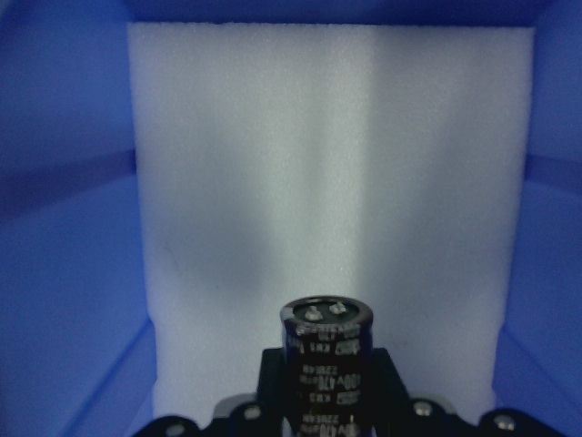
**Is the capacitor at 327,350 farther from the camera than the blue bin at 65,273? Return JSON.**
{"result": false}

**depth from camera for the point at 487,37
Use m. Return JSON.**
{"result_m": 0.189}

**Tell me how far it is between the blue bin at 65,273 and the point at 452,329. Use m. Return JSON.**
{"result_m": 0.183}

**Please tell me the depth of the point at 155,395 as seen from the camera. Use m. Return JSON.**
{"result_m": 0.233}

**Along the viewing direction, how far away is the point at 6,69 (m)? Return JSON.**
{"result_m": 0.121}

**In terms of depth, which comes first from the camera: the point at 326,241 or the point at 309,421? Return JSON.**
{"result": "point at 309,421"}

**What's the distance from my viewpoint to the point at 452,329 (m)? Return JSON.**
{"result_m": 0.219}

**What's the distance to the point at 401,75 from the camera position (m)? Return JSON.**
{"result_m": 0.193}

